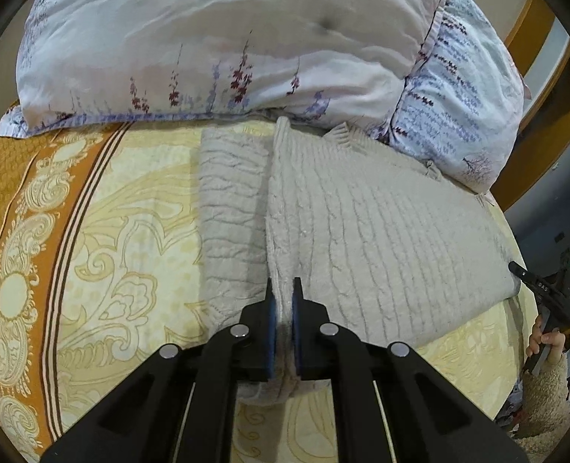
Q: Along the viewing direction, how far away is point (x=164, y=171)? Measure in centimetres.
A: 16.7 cm
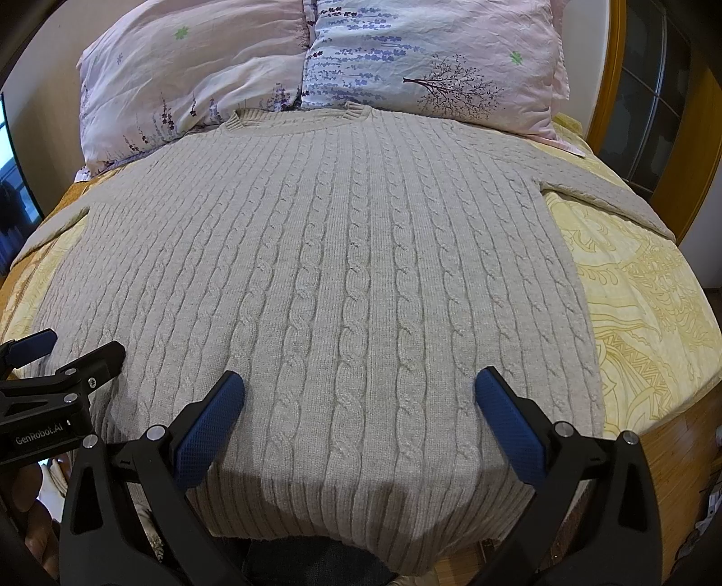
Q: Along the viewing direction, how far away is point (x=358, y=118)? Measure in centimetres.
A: 30.2 cm
